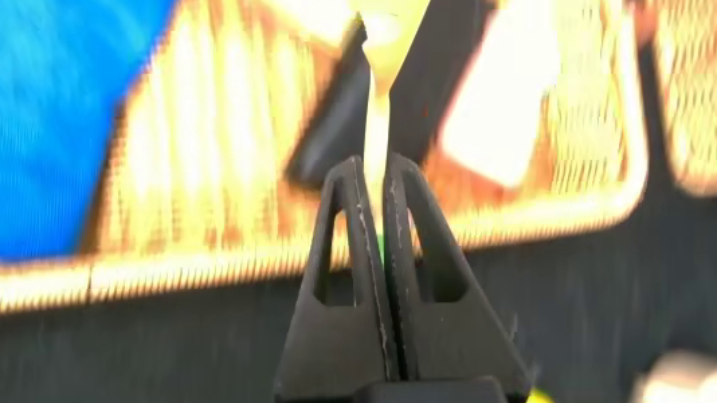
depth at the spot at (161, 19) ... 22.7 cm.
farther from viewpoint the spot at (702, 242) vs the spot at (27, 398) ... The spot at (702, 242).
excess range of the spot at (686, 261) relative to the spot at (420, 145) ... 8.1 cm.
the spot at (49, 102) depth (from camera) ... 19.5 cm.
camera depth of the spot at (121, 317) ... 23.1 cm.
